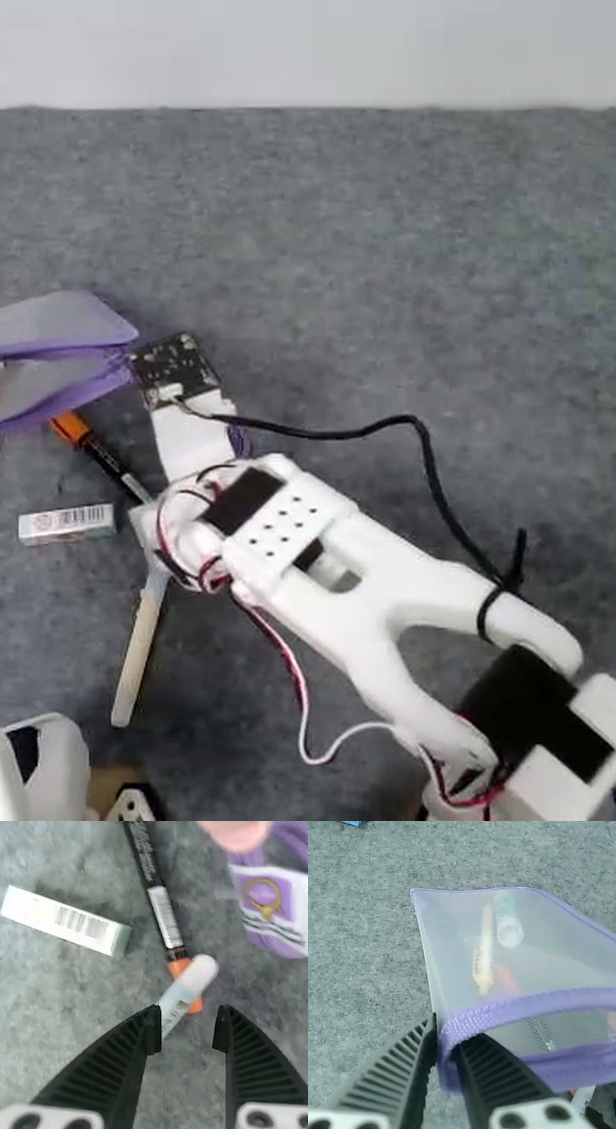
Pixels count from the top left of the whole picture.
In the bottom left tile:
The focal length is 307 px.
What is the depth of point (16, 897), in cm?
14.7
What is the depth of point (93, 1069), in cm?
9.2
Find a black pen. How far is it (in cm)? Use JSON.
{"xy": [154, 904], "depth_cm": 14.3}
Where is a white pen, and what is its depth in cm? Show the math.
Position in the image: (184, 987)
Edges: (170, 984), (192, 1003)
Size in the image = sqrt((192 - 170)**2 + (1003 - 984)**2) = 29 px
Actual size ~ 1.3 cm
Depth = focal length * actual size / size in the image = 307 * 1.3 / 29 = 13.8 cm
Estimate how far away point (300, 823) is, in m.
0.142
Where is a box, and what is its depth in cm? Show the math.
Position in the image: (65, 924)
Edges: (3, 900), (126, 943)
Size in the image = sqrt((126 - 3)**2 + (943 - 900)**2) = 130 px
Actual size ~ 6.2 cm
Depth = focal length * actual size / size in the image = 307 * 6.2 / 130 = 14.6 cm
